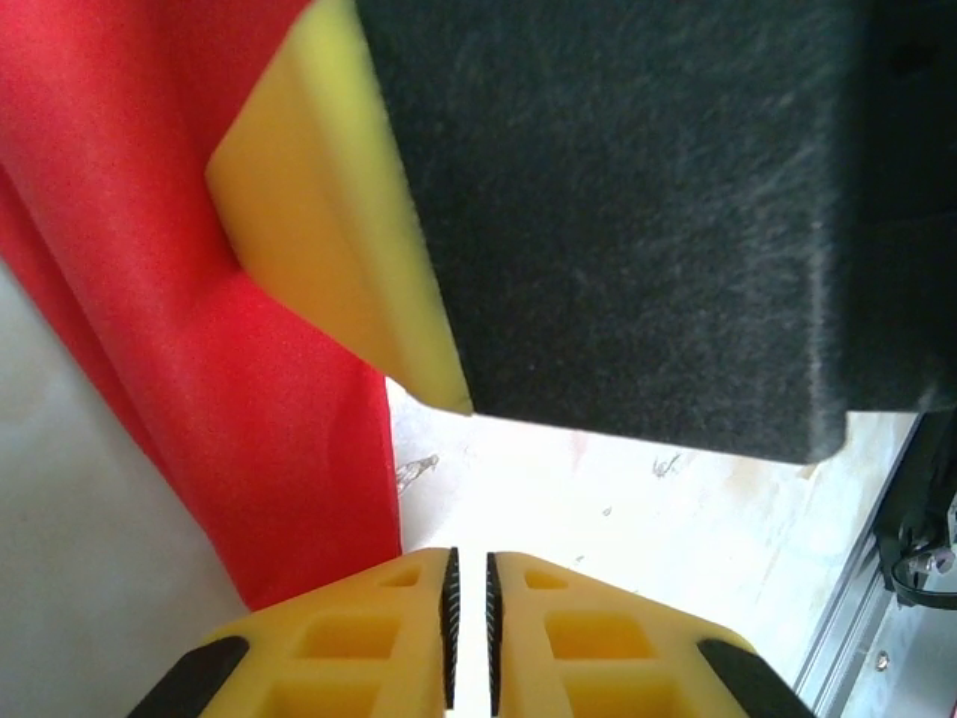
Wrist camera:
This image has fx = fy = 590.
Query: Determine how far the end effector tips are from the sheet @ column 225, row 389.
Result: My estimate: 0.048 m.
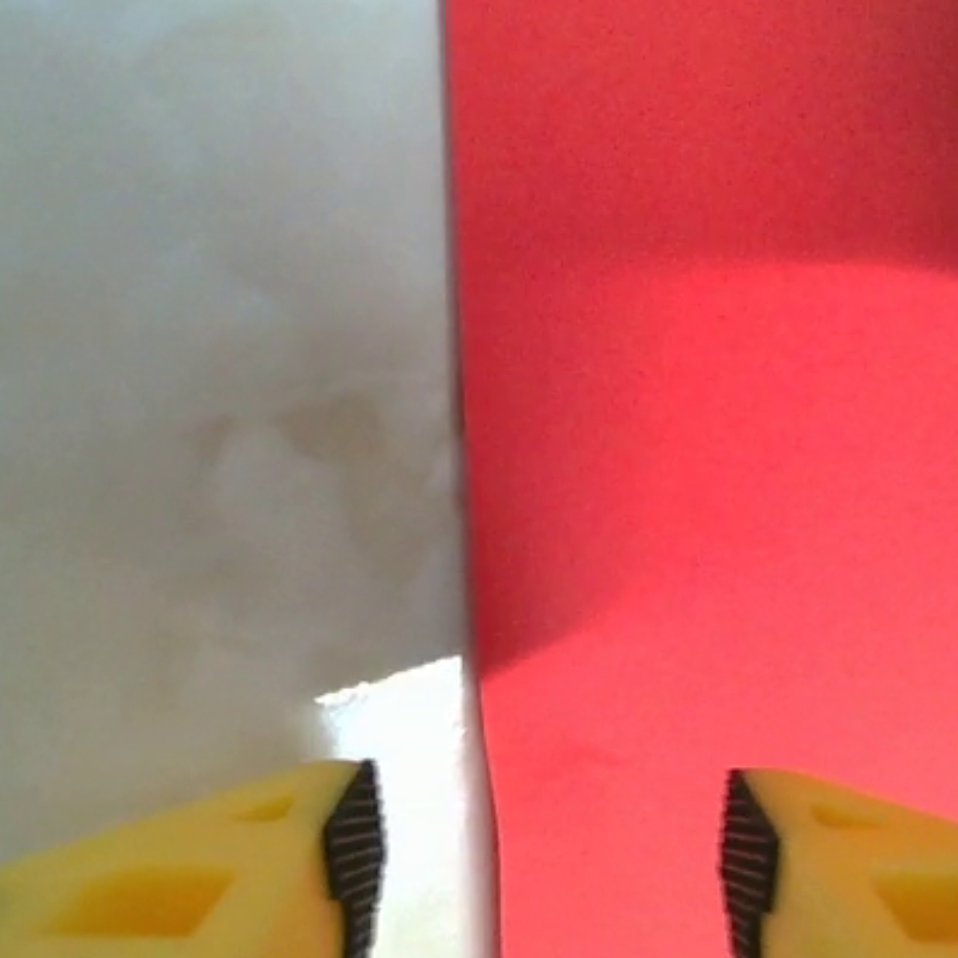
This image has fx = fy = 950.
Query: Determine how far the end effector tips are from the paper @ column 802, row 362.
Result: My estimate: 0.062 m.
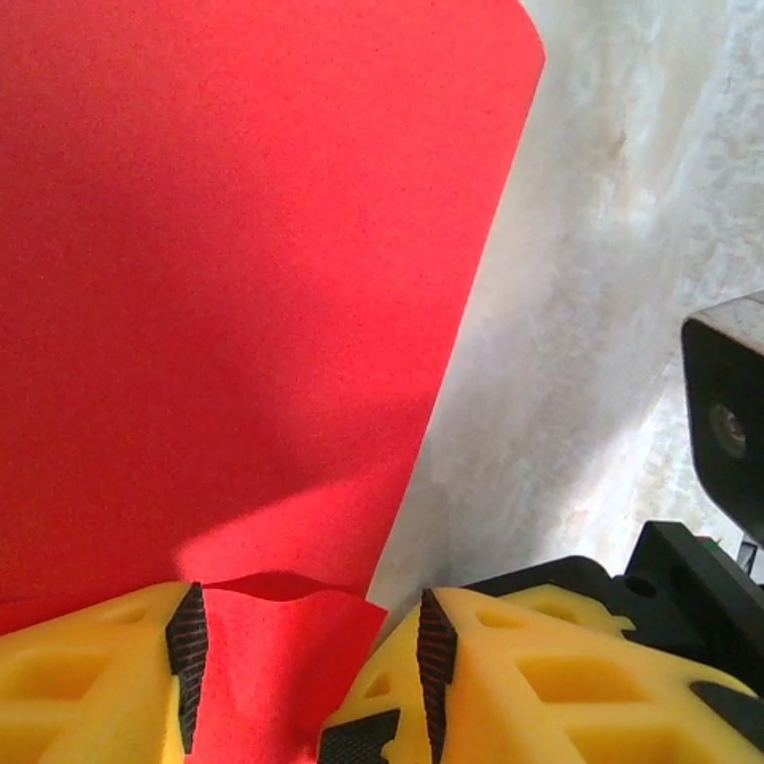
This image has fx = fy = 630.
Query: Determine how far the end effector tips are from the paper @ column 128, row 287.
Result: My estimate: 0.055 m.
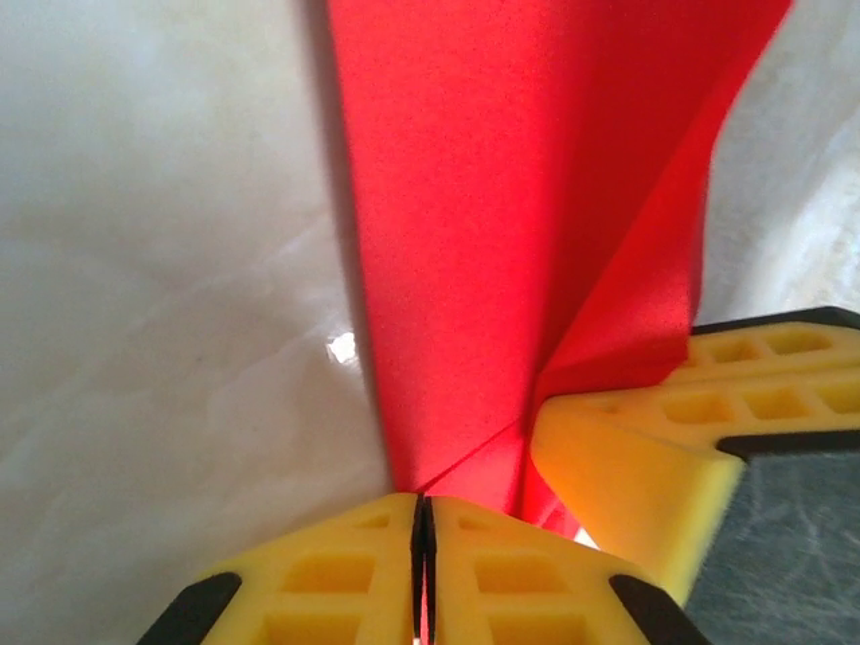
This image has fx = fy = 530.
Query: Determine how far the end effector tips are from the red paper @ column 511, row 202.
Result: My estimate: 0.057 m.
